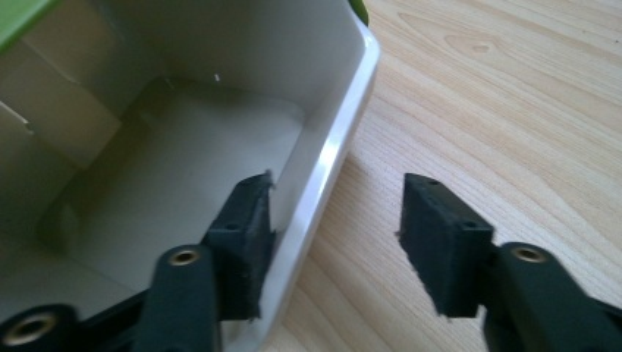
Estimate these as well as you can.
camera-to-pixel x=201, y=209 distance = 7.3 in
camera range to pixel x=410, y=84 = 8.5 in
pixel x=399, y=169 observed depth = 7.3 in
